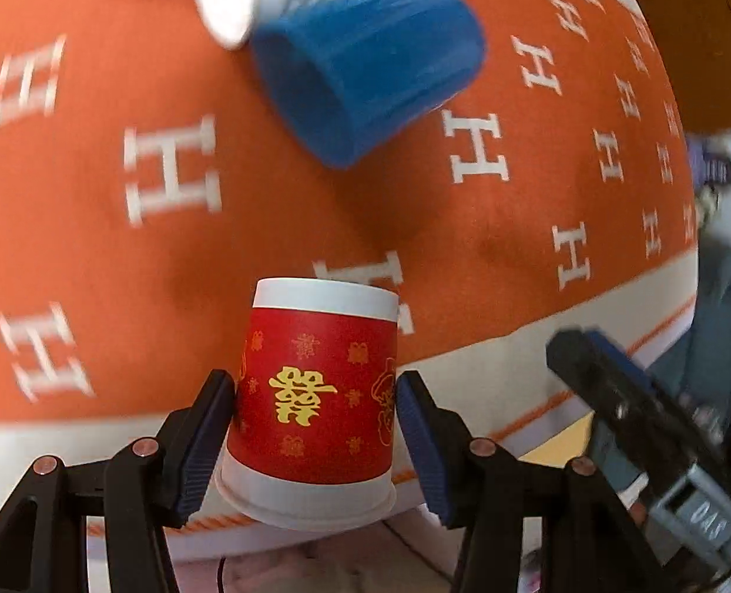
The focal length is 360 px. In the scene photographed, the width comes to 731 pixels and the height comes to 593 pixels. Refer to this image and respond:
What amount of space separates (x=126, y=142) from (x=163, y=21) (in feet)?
0.26

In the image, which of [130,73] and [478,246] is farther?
[478,246]

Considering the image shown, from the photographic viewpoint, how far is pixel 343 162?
0.15m

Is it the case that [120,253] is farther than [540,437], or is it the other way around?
[540,437]

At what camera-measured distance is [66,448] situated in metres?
0.14

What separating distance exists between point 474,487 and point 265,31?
0.566 feet

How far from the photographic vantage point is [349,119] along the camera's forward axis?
4.98 inches

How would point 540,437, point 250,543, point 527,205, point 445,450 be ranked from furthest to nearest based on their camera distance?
point 540,437 > point 527,205 > point 250,543 > point 445,450

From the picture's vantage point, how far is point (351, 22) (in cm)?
11.1

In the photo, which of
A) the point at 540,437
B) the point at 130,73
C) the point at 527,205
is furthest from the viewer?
the point at 540,437

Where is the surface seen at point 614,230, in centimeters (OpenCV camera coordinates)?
(24.1, -5.9, 28.1)

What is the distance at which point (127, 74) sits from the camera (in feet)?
0.43

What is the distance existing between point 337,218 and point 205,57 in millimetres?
115

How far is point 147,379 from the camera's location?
0.512 feet

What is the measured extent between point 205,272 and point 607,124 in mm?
377

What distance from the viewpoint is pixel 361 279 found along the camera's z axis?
192 mm

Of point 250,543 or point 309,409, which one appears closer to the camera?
point 309,409

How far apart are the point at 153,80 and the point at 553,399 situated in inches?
14.09

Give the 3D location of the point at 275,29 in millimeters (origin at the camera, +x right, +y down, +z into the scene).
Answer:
(-31, -103, 108)

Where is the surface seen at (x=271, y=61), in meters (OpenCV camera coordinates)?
(-0.039, -0.106, 0.135)

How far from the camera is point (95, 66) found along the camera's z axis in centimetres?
12.2

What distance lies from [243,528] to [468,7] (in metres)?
0.33

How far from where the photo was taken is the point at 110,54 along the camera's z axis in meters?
0.12
